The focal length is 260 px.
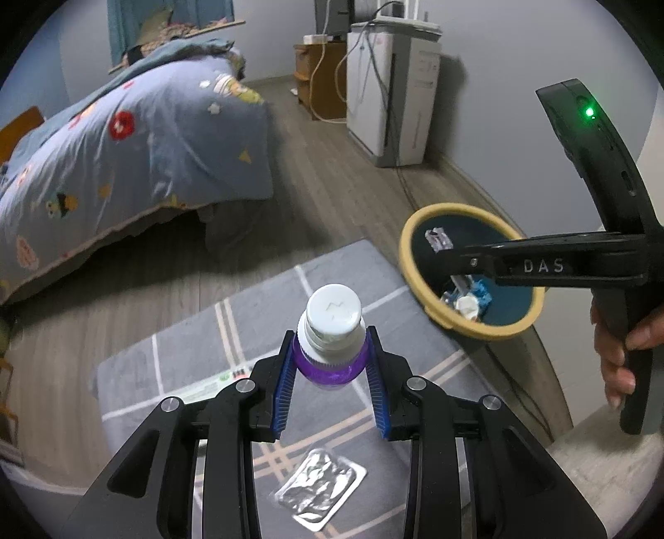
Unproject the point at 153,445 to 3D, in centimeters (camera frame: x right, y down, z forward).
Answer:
(-5.2, 5.0, 4.8)

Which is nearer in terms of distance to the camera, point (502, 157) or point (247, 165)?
point (247, 165)

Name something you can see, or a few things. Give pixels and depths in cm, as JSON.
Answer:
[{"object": "white cap", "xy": [332, 331], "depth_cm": 8.3}, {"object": "crumpled silver blister sheet", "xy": [319, 489], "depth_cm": 19.7}, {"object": "grey checked rug", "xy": [265, 315], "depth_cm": 33.3}]

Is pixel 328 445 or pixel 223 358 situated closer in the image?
pixel 328 445

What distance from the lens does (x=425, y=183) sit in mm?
916

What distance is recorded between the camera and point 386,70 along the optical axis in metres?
0.645

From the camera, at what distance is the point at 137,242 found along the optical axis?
744 mm

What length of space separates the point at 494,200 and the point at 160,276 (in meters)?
1.129

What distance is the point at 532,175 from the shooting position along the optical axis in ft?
1.797

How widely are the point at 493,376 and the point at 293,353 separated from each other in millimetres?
578

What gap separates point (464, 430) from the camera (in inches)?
2.52

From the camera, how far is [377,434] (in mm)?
241

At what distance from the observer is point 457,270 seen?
0.514 ft

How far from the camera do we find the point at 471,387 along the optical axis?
0.260 meters

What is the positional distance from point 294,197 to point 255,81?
2.501m

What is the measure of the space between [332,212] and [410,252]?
49.4 cm

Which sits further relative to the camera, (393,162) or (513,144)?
(393,162)

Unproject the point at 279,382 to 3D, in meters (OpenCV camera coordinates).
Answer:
(-0.019, 0.039, 0.085)
